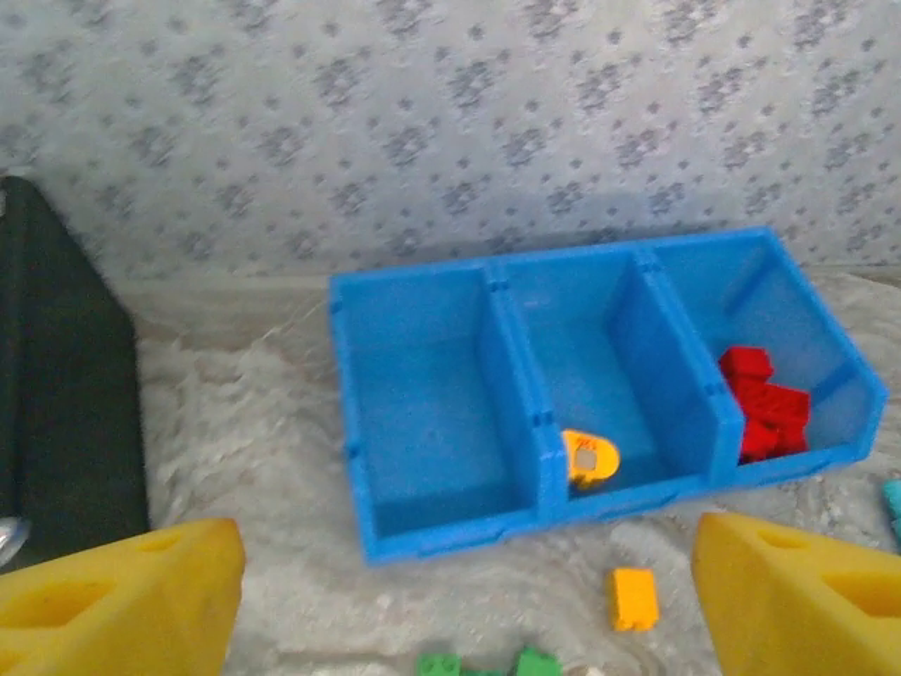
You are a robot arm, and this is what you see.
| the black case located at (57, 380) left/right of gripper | left |
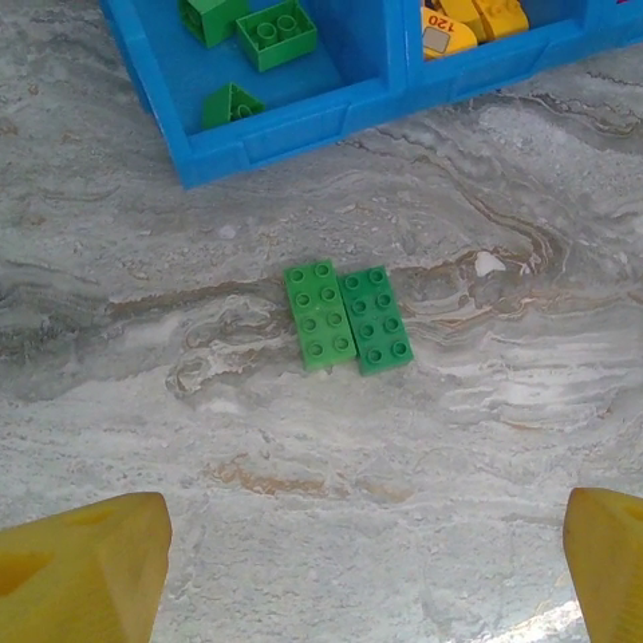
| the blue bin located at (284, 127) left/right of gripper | left |
